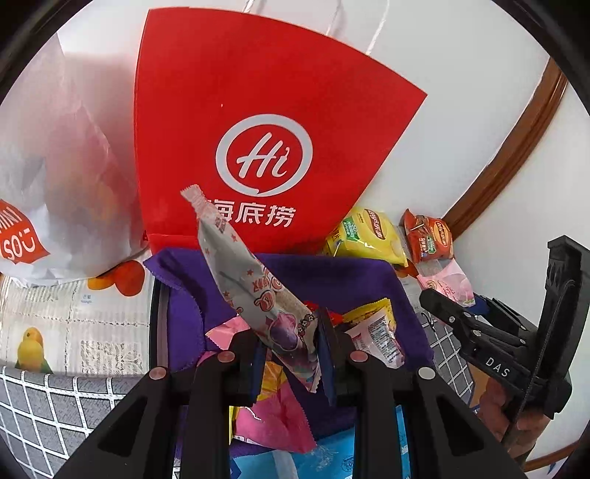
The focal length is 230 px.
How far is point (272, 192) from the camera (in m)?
0.213
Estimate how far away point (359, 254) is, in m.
0.343
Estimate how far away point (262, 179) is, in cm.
19.8
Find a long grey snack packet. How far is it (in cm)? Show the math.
Pixel: (275, 315)
Edge pixels: (231, 306), (270, 271)
Size in the image = √((270 − 231)² + (306 − 271)²) = 52 px
Actual size ≈ 2.0 cm
Distance from the camera = focal length × actual size / size in the image = 230 × 2.0 / 52 = 8.8 cm
